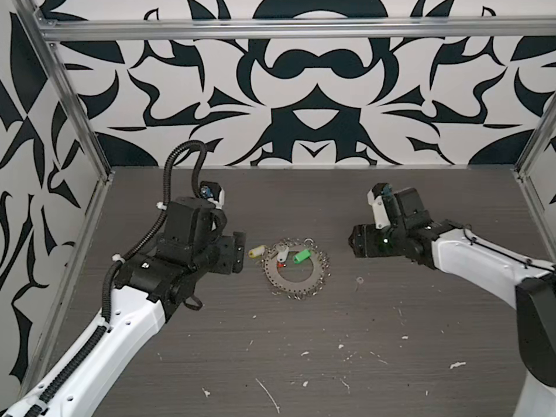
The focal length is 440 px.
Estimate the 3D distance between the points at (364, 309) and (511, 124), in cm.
64.1
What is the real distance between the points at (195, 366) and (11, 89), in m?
0.663
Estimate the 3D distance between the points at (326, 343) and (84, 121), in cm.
81.1
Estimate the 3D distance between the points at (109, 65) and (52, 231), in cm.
40.6
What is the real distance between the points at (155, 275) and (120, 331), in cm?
8.2
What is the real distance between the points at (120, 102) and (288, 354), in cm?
73.0
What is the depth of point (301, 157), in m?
1.245
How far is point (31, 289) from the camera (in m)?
0.951
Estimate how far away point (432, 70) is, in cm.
105.3
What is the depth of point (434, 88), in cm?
108.9
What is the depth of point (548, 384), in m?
0.520
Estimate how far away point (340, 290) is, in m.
0.985
